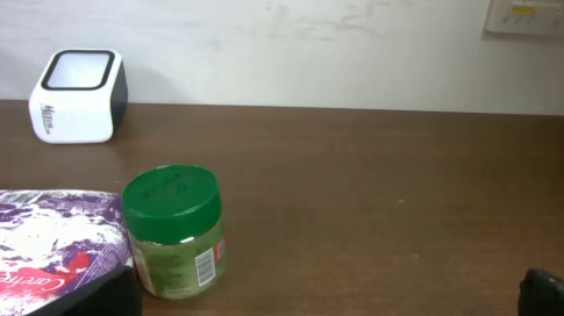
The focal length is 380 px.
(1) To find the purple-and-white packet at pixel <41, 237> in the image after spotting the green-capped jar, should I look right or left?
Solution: Left.
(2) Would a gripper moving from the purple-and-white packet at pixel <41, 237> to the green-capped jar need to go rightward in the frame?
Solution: Yes.
